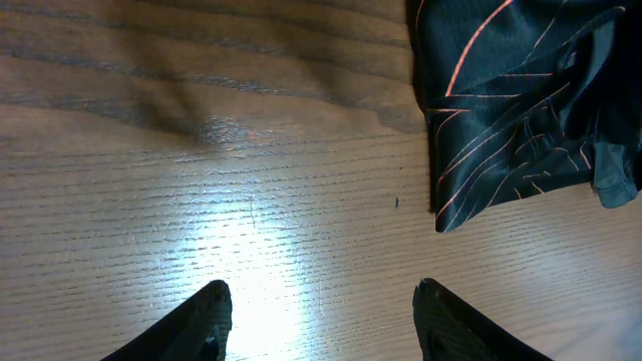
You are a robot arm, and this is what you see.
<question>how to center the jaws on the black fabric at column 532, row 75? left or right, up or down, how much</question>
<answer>right: 10.6 cm, up: 4.8 cm</answer>
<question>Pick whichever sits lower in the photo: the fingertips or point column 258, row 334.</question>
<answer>point column 258, row 334</answer>
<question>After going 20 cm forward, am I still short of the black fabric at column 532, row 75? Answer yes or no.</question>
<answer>no</answer>
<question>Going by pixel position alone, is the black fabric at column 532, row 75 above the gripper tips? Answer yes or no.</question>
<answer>yes</answer>
